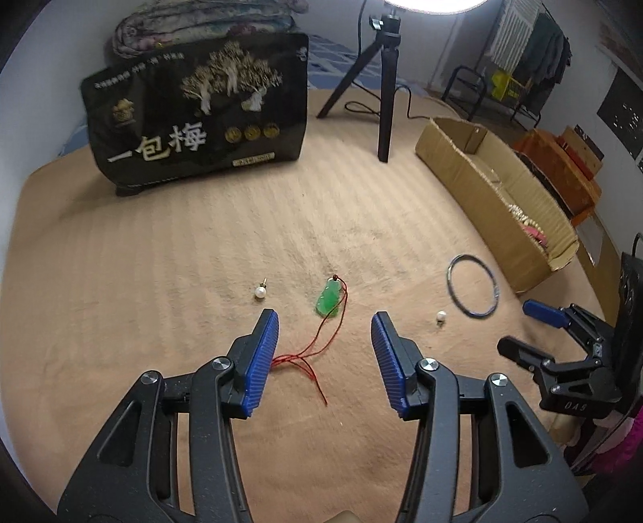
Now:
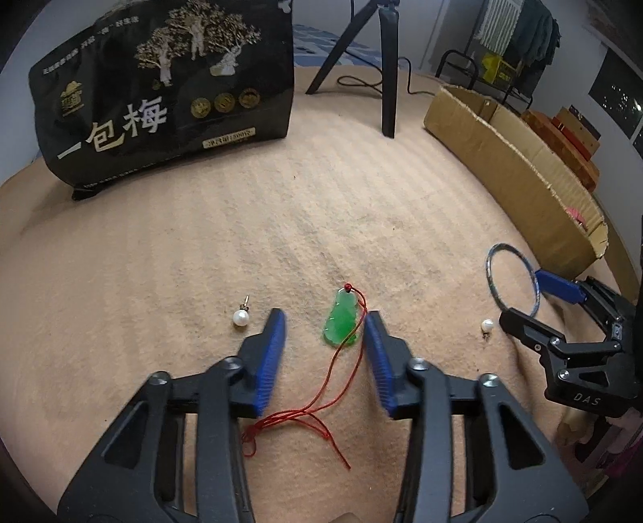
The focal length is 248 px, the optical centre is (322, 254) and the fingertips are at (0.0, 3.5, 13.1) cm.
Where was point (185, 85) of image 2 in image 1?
[221, 115]
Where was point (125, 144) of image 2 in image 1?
[170, 157]
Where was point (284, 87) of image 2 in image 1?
[298, 121]
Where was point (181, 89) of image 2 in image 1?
[218, 118]
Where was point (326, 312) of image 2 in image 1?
[319, 293]
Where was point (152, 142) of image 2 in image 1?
[192, 157]
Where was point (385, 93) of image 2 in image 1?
[381, 125]
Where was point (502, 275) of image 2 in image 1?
[462, 279]
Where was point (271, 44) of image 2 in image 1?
[290, 87]
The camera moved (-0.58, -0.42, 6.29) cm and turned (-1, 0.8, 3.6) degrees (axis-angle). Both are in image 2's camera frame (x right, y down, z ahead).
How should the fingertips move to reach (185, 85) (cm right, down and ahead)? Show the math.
Match in image 1: (221, 115)
Lens distortion: too large to triangulate
Estimated depth: about 13.4 cm
Right of the camera: about -10.4 cm
Down from the camera: about -12.9 cm
From the fingertips = (right, down, depth) - fingertips = (-10.4, -12.9, 13.4) - (0.0, 3.5, 13.1) = (-10.4, -16.4, 0.3) cm
Would the fingertips close on that exact spot? no
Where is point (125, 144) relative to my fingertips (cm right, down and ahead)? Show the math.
Match in image 1: (170, 157)
Lens distortion: too large to triangulate
Estimated depth: about 13.9 cm
Right of the camera: about -16.0 cm
Down from the camera: about -8.9 cm
From the fingertips = (right, down, depth) - fingertips = (-16.0, -8.9, 13.9) - (0.0, 3.5, 13.1) = (-16.0, -12.4, 0.8) cm
Would the fingertips close on that exact spot? no
